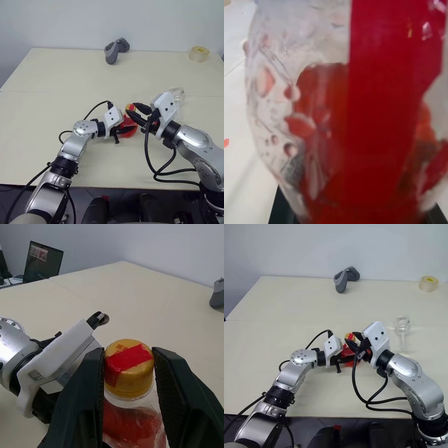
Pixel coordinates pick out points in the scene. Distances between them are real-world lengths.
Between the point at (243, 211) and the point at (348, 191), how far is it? 101 mm
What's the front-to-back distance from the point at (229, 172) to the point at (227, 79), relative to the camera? 110 mm
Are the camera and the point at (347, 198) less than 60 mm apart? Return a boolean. false
